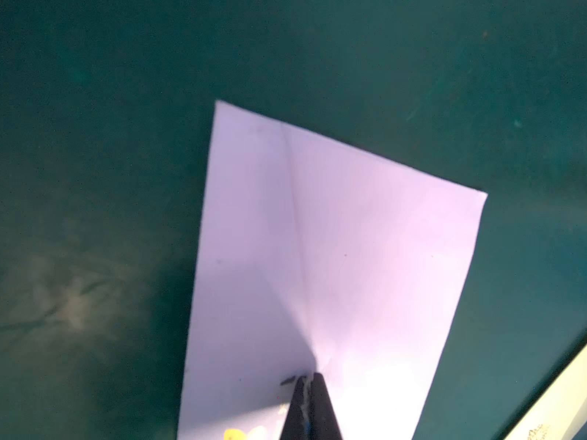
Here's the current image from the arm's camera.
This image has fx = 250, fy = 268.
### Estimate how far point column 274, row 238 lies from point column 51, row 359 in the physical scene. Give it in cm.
approx. 6.5 cm

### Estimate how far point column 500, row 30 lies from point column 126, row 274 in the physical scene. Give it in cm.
approx. 14.3 cm

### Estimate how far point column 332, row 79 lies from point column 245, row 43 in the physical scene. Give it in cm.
approx. 2.5 cm

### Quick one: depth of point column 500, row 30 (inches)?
approx. 3.4 in

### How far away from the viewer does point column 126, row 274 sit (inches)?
approx. 2.7 in

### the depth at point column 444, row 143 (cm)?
approx. 9.0 cm

